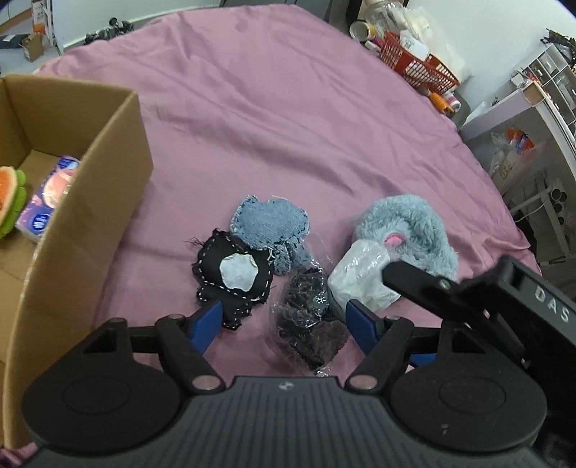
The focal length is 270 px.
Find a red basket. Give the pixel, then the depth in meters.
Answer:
[421,68], 0.438 meters

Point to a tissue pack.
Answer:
(47,194)

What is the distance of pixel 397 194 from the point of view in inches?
10.50

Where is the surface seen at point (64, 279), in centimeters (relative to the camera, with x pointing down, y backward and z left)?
(1.9, -9.8, 10.8)

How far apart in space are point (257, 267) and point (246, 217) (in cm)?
4.1

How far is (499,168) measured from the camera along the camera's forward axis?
0.624 m

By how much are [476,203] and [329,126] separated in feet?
0.931

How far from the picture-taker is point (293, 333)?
0.160 metres

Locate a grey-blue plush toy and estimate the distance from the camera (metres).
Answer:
(413, 223), 0.187 metres

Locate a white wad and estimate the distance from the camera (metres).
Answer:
(360, 273), 0.154 metres

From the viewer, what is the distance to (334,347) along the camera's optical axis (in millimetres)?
164

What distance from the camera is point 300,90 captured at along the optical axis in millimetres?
304

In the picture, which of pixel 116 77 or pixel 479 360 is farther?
pixel 116 77

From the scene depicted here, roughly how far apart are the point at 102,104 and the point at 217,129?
12.5 centimetres

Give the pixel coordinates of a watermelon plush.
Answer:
[7,198]

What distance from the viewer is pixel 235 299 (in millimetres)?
174

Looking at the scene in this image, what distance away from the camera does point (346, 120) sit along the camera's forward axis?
31.0 cm

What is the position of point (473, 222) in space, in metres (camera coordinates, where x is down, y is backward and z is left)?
(-0.027, -0.333, -0.285)

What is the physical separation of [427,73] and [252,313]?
60.1 cm

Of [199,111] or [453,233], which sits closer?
[199,111]

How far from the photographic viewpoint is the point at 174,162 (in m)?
0.212

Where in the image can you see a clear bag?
(306,317)

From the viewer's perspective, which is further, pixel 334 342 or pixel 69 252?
pixel 334 342
